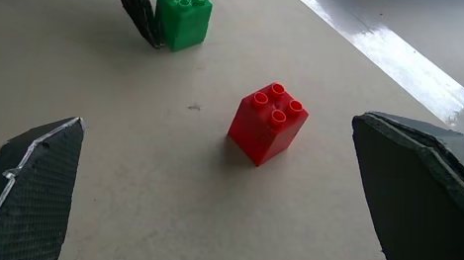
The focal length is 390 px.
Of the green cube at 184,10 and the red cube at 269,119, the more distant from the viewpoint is the green cube.
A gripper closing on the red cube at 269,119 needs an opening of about 43 millimeters.
